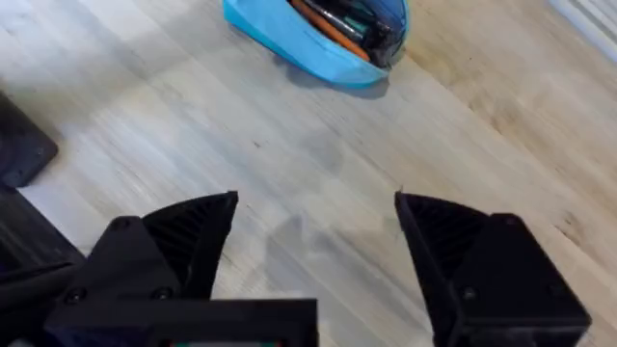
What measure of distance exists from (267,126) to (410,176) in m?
0.19

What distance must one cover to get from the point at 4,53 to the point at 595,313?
796mm

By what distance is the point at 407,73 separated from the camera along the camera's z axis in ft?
1.46

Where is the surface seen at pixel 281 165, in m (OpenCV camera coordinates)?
(-0.038, -0.003, 0.435)

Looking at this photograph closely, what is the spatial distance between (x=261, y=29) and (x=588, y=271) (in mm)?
481

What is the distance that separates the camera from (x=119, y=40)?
17.93 inches

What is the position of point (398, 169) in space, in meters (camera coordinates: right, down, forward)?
(0.105, 0.001, 0.433)

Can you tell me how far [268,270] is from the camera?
42.1 centimetres

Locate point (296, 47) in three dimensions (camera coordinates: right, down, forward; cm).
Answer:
(-2.0, -14.1, 41.3)

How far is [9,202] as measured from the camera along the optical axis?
0.42 m

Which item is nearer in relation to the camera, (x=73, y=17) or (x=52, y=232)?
(x=52, y=232)

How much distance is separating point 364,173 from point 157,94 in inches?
10.97

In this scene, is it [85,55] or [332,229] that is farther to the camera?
[85,55]

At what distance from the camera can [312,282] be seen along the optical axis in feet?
1.37

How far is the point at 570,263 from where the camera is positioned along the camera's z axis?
0.42 meters

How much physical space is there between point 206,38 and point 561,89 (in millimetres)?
453

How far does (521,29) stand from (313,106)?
0.928 ft

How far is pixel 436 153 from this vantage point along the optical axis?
0.43 meters

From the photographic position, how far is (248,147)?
438 millimetres

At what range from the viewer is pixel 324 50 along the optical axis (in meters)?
0.39

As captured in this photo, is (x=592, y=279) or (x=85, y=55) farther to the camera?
(x=85, y=55)
